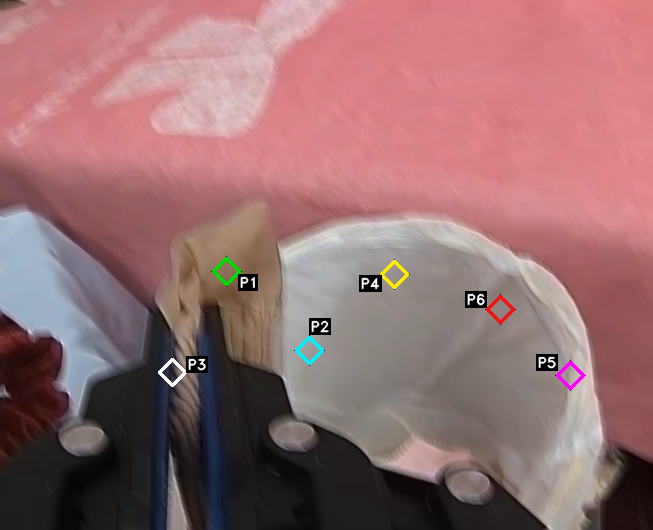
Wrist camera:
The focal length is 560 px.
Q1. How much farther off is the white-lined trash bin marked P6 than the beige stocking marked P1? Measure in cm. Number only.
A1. 22.1

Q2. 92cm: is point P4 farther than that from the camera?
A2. No.

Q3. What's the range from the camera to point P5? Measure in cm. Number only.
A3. 26.8

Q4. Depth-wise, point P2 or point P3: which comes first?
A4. point P3

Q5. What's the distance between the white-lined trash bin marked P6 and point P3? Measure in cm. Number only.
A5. 27.7

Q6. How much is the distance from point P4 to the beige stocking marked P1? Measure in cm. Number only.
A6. 27.1

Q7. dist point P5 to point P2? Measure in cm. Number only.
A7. 20.9

